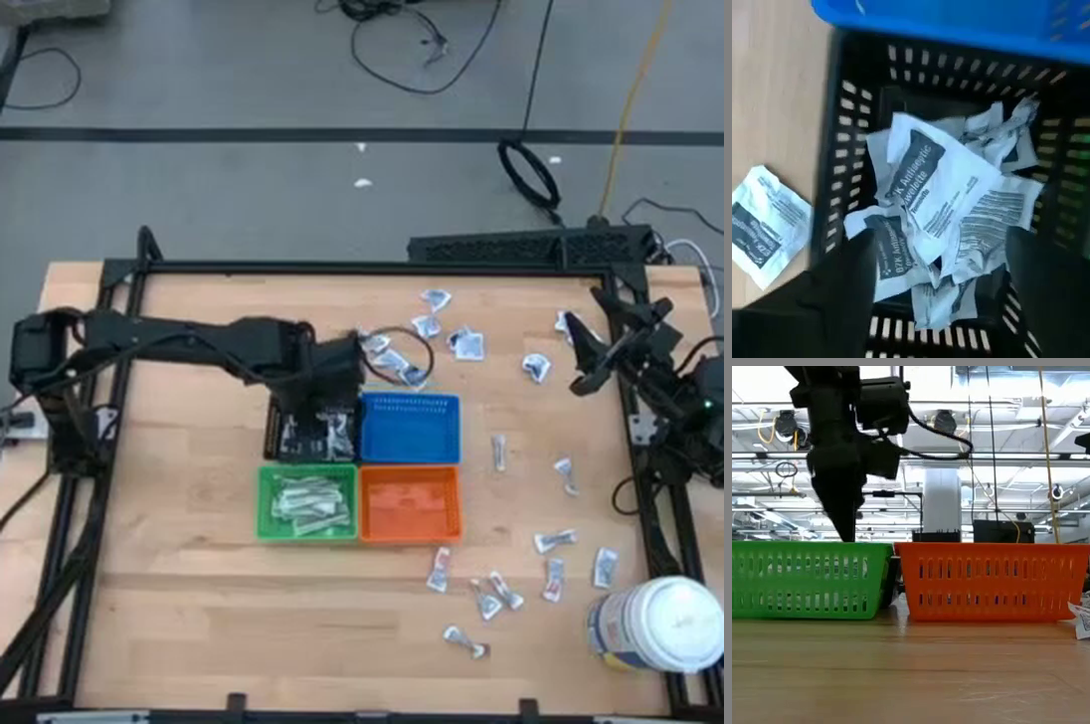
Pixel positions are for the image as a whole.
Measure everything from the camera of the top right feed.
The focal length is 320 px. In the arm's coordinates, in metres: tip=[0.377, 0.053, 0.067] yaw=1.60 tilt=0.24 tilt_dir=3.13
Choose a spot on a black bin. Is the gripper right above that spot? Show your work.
Black bin: pixel (830, 149)
Going straight down, the gripper lands at: (931, 215)
Error right in the picture ≈ -0.039 m
Error up in the picture ≈ 0.030 m
Picture right, in the arm's axes = (cos(yaw), sin(yaw)) = (cos(1.60), sin(1.60)) = (-0.029, 1.000)
Picture up, in the arm's axes = (-sin(yaw), cos(yaw)) = (-1.000, -0.029)
Move = error right × picture right + error up × picture up = -0.039 × (-0.029, 1.000) + 0.030 × (-1.000, -0.029) = (-0.029, -0.040) m
Target = tip + move = (0.377, 0.053) + (-0.029, -0.040) = (0.348, 0.013) m
Length of the move = √((-0.029)² + (-0.040)²) = 0.049 m
Lined up (within 0.02 m)? 0.049 ≥ 0.02, so no
